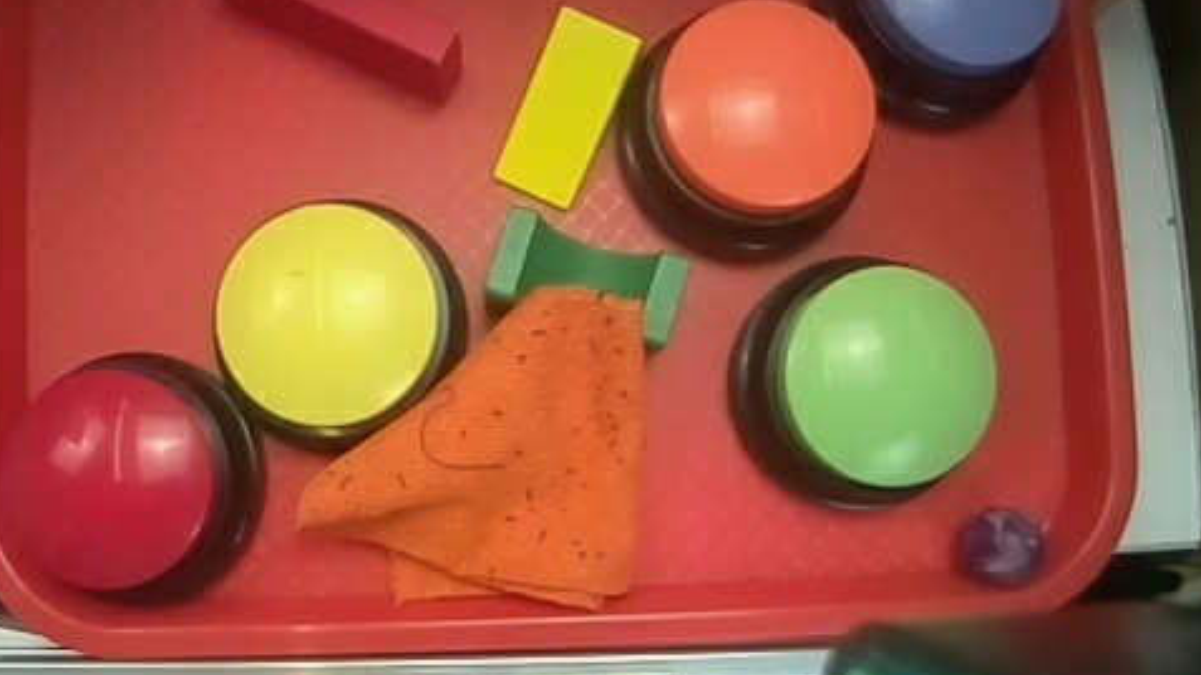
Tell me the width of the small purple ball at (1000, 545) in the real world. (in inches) 1.2 in
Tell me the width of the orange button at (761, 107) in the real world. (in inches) 2.8 in
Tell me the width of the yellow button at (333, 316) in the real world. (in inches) 3.0 in
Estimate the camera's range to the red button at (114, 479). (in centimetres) 26.0 cm
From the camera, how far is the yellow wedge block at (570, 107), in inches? 10.9 in
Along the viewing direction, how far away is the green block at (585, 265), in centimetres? 27.4 cm
